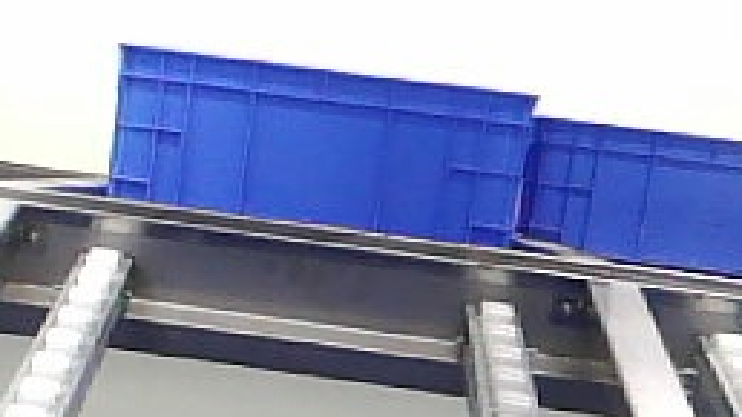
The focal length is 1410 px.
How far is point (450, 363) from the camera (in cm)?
109.8
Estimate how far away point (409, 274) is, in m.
1.102
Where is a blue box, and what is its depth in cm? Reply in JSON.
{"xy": [257, 139], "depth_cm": 147.4}
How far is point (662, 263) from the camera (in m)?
1.800
